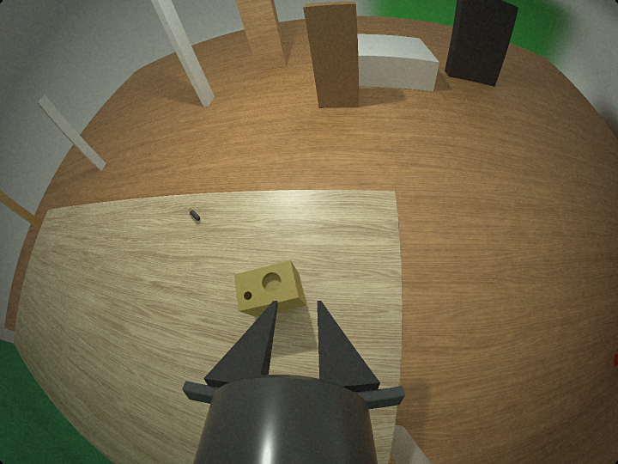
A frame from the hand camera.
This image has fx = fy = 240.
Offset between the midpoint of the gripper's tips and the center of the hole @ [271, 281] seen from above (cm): 9
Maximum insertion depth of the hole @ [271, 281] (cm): 1
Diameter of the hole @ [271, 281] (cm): 3
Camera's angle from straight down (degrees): 27
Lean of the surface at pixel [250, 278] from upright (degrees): 90
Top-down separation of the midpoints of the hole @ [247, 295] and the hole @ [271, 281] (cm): 4
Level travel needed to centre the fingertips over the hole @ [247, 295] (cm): 11
